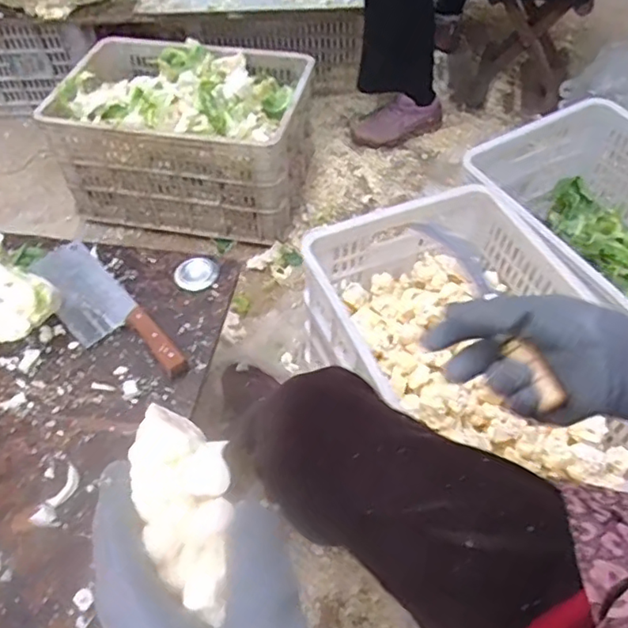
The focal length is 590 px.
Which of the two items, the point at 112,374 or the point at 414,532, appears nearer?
the point at 414,532

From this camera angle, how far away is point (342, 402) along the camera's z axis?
49.9 cm

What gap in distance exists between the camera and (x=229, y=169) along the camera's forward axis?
1212 millimetres

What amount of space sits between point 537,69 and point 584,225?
30.97 inches

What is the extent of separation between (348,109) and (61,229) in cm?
85.8

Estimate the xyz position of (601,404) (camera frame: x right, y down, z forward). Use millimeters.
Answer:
(197, 62, 404)

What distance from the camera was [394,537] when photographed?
0.478 metres

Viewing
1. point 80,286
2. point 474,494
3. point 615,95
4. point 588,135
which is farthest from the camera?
point 615,95

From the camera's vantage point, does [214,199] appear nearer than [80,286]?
No

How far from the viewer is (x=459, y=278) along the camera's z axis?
3.510 ft

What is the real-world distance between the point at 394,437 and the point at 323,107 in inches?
54.87

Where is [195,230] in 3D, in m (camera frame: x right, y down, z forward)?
(-0.274, -0.193, 1.369)

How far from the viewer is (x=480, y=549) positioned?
0.448m

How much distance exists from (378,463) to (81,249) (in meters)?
0.659

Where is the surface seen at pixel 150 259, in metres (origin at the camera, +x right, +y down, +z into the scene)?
(-0.257, -0.087, 0.932)

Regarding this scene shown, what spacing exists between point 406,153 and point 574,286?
0.805 m

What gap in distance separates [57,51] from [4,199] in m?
0.432

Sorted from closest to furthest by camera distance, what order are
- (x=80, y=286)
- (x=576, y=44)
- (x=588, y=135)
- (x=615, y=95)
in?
(x=80, y=286)
(x=588, y=135)
(x=615, y=95)
(x=576, y=44)

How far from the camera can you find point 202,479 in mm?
266

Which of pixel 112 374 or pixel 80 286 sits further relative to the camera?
pixel 80 286

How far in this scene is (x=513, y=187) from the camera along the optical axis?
52.57 inches

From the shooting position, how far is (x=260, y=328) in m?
1.149

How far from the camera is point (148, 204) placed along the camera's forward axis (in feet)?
4.426
